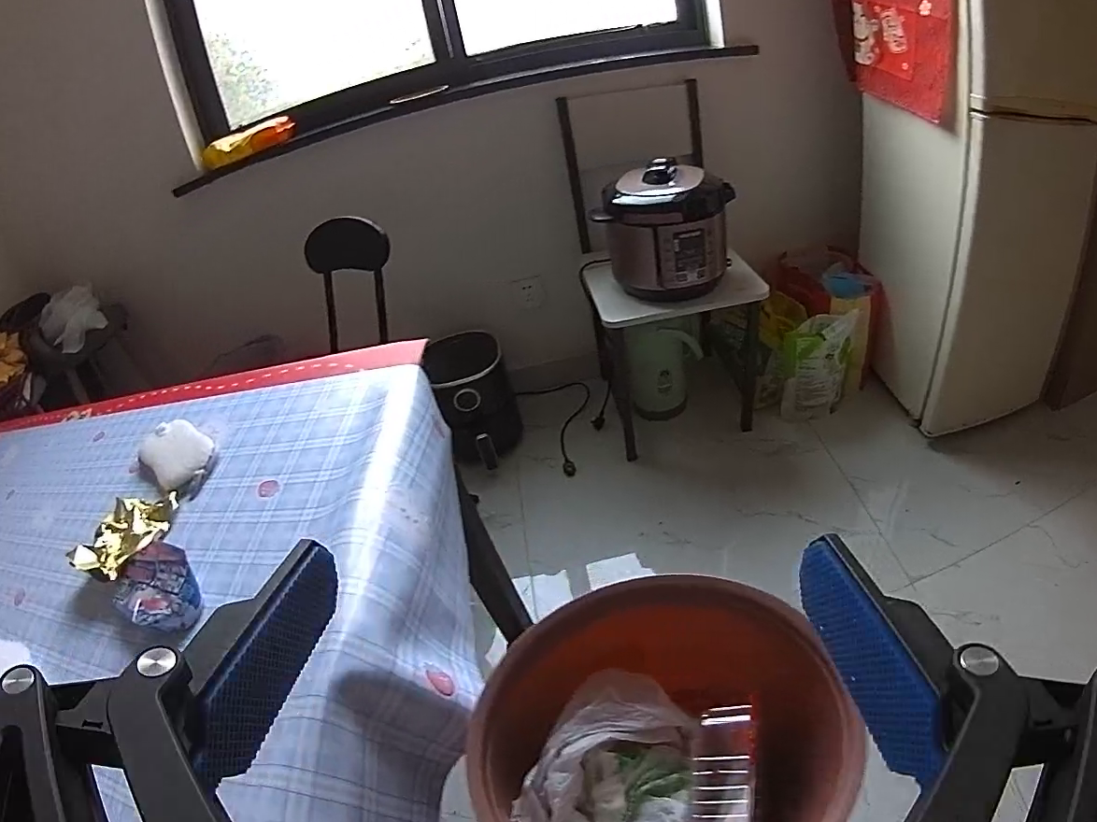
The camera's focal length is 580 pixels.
(1) How wide should I open the fingers to get around the pressure cooker at pixel (667, 242), in mm?
Solution: 283 millimetres
(2) Measure the crumpled white plastic bag at pixel (614, 784) to the fridge at pixel (1025, 177), straight line. Answer in mm.
Solution: 1307 millimetres
(3) Who is nearer to the camera, the crumpled white plastic bag at pixel (614, 784) or the fridge at pixel (1025, 177)?
Solution: the crumpled white plastic bag
(4) Which one is closer up, the red-brown bin at pixel (492, 728) or the pressure cooker at pixel (667, 242)?
Solution: the red-brown bin
